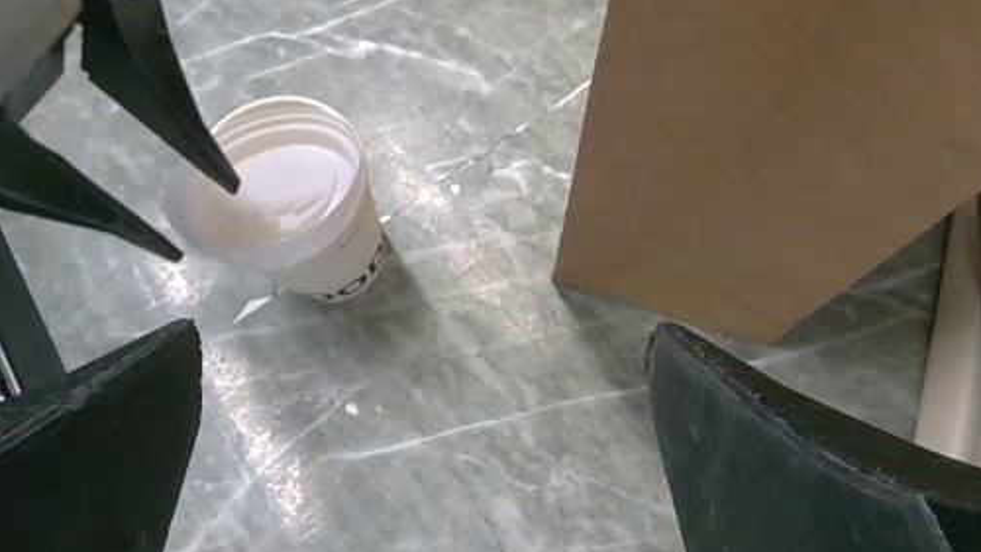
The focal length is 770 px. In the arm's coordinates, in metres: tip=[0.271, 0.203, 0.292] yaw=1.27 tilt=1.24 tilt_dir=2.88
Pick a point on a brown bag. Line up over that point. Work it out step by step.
Brown bag: at (832, 52)
Spot straight below the gripper: (515, 464)
Offset right in the picture ≈ 0.095 m
Offset up in the picture ≈ 0.075 m
Picture right, in the arm's axes = (cos(yaw), sin(yaw)) = (cos(1.27), sin(1.27)) = (0.296, 0.955)
Picture up, in the arm's axes = (-sin(yaw), cos(yaw)) = (-0.955, 0.296)
Move = offset right * picture right + offset up * picture up = 0.095 * (0.296, 0.955) + 0.075 * (-0.955, 0.296) = (-0.044, 0.113) m
New position = tip + move = (0.271, 0.203) + (-0.044, 0.113) = (0.227, 0.316) m
Distance to move = sqrt((-0.044)^2 + 0.113^2) = 0.121 m
Lined up before the move (within 0.02 m)? 0.121 >= 0.02, so no
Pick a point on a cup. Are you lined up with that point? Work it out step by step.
Cup: at (301, 226)
Spot straight below the gripper: (515, 464)
Offset right in the picture ≈ -0.085 m
Offset up in the picture ≈ 0.093 m
Picture right, in the arm's axes = (cos(yaw), sin(yaw)) = (cos(1.27), sin(1.27)) = (0.296, 0.955)
Picture up, in the arm's axes = (-sin(yaw), cos(yaw)) = (-0.955, 0.296)
Move = offset right * picture right + offset up * picture up = -0.085 * (0.296, 0.955) + 0.093 * (-0.955, 0.296) = (-0.114, -0.054) m
New position = tip + move = (0.271, 0.203) + (-0.114, -0.054) = (0.157, 0.149) m
Distance to move = sqrt((-0.114)^2 + (-0.054)^2) = 0.126 m
Lined up (within 0.02 m)? 0.126 >= 0.02, so no
